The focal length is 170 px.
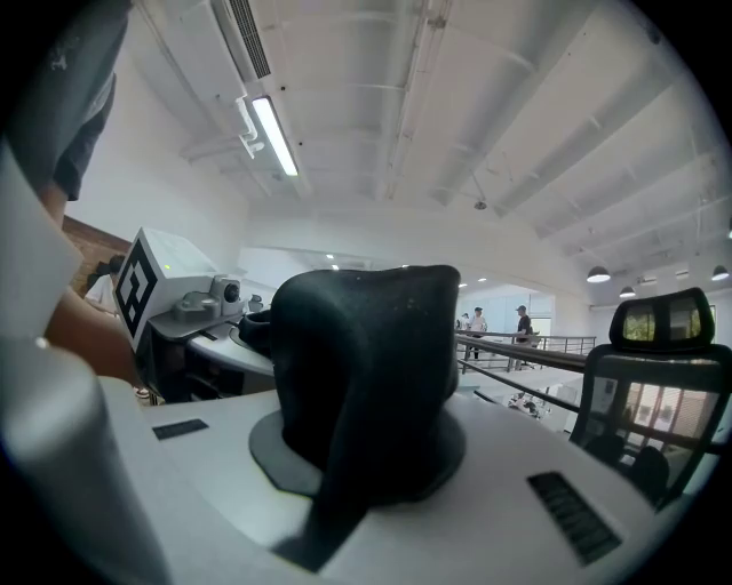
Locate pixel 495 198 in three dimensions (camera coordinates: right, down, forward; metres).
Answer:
(2.775, -1.960, 2.957)

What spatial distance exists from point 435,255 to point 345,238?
1.88 meters

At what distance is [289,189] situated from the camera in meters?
3.10

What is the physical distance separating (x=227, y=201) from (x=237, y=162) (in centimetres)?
80.8

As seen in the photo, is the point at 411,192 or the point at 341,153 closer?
the point at 341,153

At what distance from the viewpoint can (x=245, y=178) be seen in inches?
101.76

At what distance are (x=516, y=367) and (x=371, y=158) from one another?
5725 mm

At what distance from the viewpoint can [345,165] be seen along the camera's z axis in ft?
8.45

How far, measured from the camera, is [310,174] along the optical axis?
2.77 m

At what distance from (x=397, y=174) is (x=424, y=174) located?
554 millimetres

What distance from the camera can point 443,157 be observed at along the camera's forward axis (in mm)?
2261

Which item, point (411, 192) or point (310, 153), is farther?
point (411, 192)

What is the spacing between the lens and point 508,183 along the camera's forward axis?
2.47m

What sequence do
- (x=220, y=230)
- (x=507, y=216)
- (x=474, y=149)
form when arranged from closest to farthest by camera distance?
(x=474, y=149), (x=220, y=230), (x=507, y=216)

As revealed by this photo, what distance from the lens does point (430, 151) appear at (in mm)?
2196

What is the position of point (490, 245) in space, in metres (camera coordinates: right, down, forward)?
(2.893, -1.036, 3.494)

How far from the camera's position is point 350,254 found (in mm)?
3325
